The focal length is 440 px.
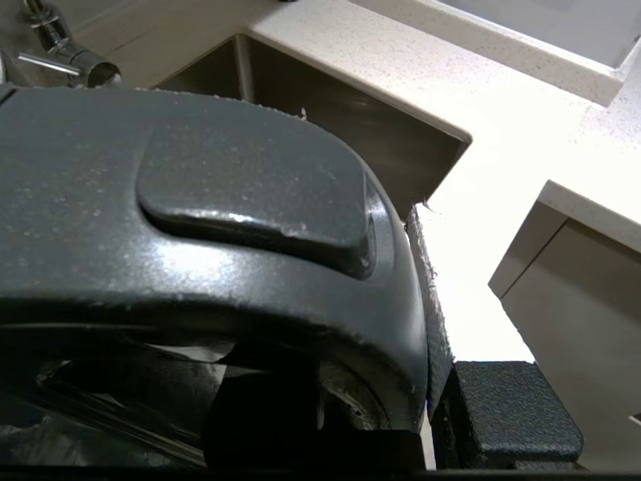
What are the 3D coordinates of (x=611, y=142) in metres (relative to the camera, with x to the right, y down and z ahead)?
(0.377, -0.127, 0.554)

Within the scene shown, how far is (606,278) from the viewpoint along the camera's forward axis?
22.52 inches

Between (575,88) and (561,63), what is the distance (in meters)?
0.039

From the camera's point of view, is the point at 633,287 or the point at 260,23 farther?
the point at 260,23

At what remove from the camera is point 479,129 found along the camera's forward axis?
56.4cm

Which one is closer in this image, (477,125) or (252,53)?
(477,125)

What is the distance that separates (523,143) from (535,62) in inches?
5.57

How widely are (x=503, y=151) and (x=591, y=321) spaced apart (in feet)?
1.032

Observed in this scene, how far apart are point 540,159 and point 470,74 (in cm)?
17.7

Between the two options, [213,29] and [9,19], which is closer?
[9,19]

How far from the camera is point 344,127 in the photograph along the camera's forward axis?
674mm

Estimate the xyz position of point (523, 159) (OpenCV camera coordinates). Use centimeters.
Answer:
(25.2, -10.0, 53.4)

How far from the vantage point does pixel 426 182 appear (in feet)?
2.109

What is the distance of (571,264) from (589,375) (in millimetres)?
280

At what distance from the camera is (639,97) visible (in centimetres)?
60.7

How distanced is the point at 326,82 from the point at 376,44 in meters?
0.107

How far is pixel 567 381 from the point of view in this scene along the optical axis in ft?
2.615

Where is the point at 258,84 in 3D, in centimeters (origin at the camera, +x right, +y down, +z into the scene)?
(-10.4, -26.0, 72.9)

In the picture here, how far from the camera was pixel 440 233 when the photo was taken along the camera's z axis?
11.1 cm

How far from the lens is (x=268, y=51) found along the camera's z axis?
66.6 centimetres

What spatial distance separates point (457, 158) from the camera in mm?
583
